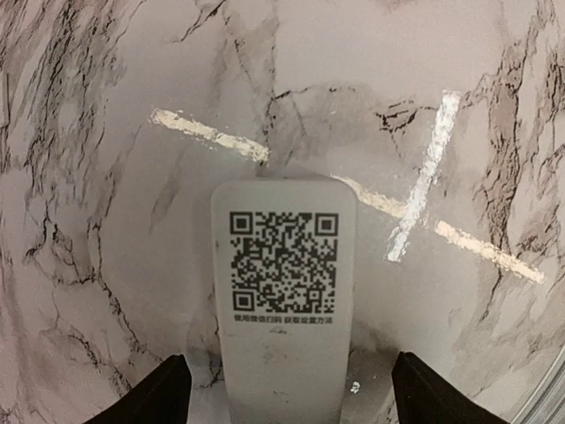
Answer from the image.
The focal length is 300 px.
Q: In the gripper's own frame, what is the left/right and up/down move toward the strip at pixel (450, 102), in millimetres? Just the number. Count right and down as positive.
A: +51, -87
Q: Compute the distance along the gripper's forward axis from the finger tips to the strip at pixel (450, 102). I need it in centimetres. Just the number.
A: 2.6
